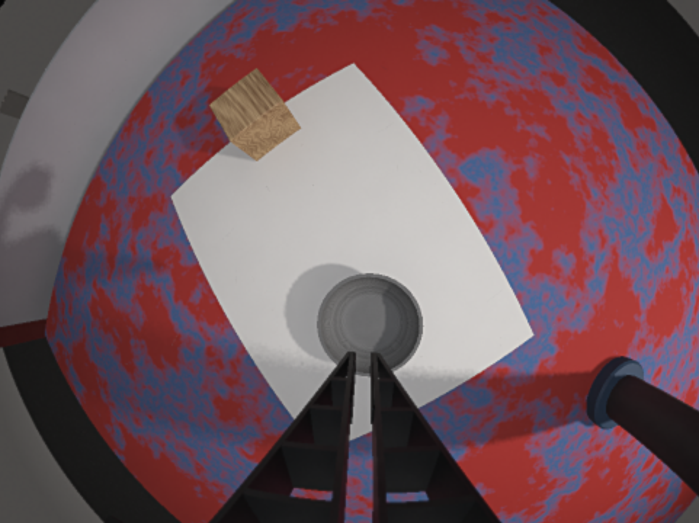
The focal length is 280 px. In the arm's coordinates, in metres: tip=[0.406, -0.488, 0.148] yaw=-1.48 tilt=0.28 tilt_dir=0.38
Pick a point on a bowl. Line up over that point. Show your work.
Bowl: at (369, 321)
Going straight down, the gripper lands at: (376, 311)
Error right in the picture ~ -0.006 m
Error up in the picture ~ -0.010 m
Picture right, in the arm's axes = (cos(yaw), sin(yaw)) = (cos(-1.48), sin(-1.48)) = (0.091, -0.996)
Picture up, in the arm's axes = (-sin(yaw), cos(yaw)) = (0.996, 0.091)
Move = error right * picture right + error up * picture up = -0.006 * (0.091, -0.996) + (-0.010) * (0.996, 0.091) = (-0.011, 0.005) m
New position = tip + move = (0.406, -0.488) + (-0.011, 0.005) = (0.395, -0.483) m
Length of the move = sqrt((-0.011)**2 + 0.005**2) = 0.012 m
Lined up before moving (within 0.02 m)? 0.012 < 0.02, so yes
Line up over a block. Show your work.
Block: at (255, 115)
Going straight down, the gripper lands at: (376, 311)
Error right in the picture ~ -0.103 m
Error up in the picture ~ 0.164 m
Picture right, in the arm's axes = (cos(yaw), sin(yaw)) = (cos(-1.48), sin(-1.48)) = (0.091, -0.996)
Picture up, in the arm's axes = (-sin(yaw), cos(yaw)) = (0.996, 0.091)
Move = error right * picture right + error up * picture up = -0.103 * (0.091, -0.996) + 0.164 * (0.996, 0.091) = (0.154, 0.118) m
New position = tip + move = (0.406, -0.488) + (0.154, 0.118) = (0.560, -0.370) m
Length of the move = sqrt(0.154**2 + 0.118**2) = 0.194 m
Lined up before moving (within 0.02 m)? 0.194 >= 0.02, so no
